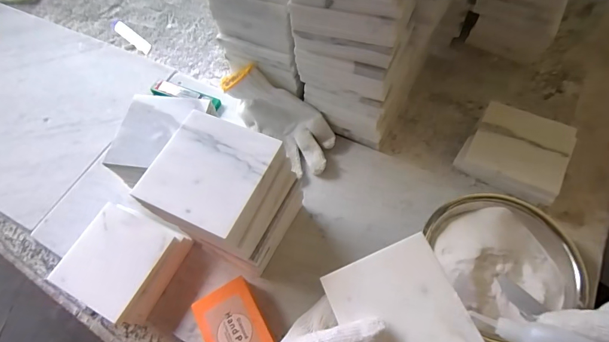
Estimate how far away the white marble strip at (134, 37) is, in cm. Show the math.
Edge pixels: (114, 23), (149, 51)
Physical size ≈ 8.2 cm
Apparent size = √((149 - 114)² + (51 - 23)²) = 45 px
Focal length ≈ 360 px
Depth = focal length × physical size / apparent size = 360 × 8.2 / 45 = 65.6 cm
